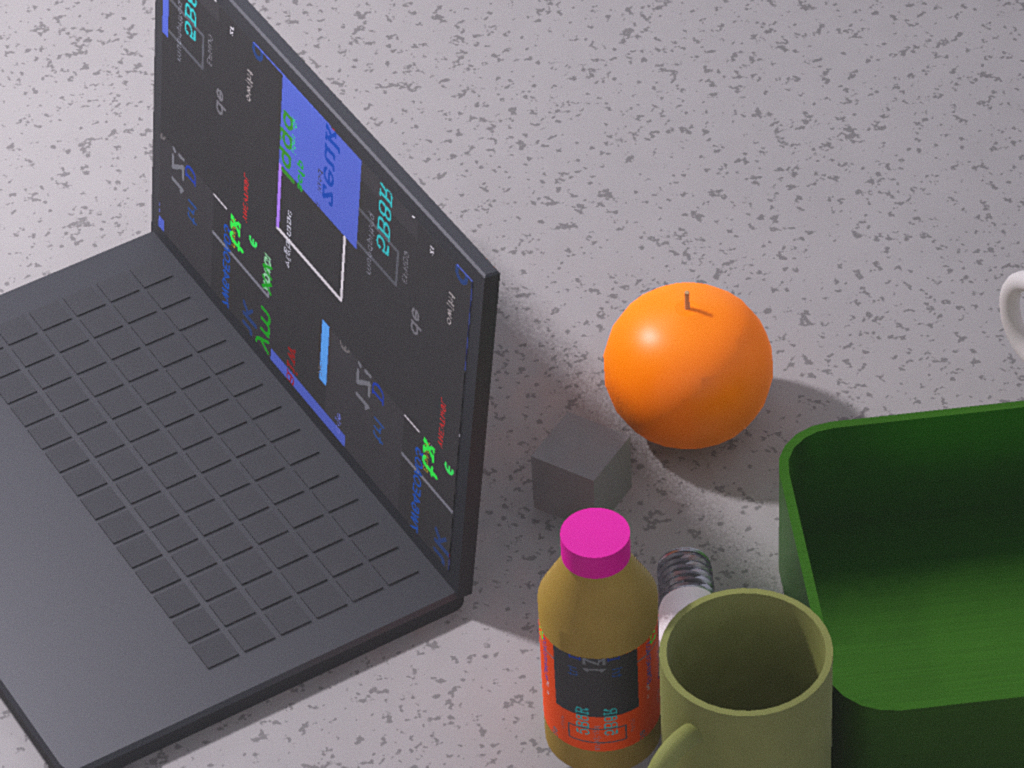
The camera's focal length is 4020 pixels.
The distance between the lens and the bottle at column 599, row 646 is 1.74 meters.
The bottle at column 599, row 646 and the block at column 581, row 467 are 0.17 meters apart.
The camera sees the laptop at column 237, row 414 at a depth of 1.95 meters.
As far as I can tell, the point at column 986, row 572 is 1.87 meters from the camera.
The distance from the camera to the point at column 960, row 522 is 1.89 meters.
The Euclidean distance from the laptop at column 237, row 414 to the point at column 413, row 386 measures 0.15 meters.
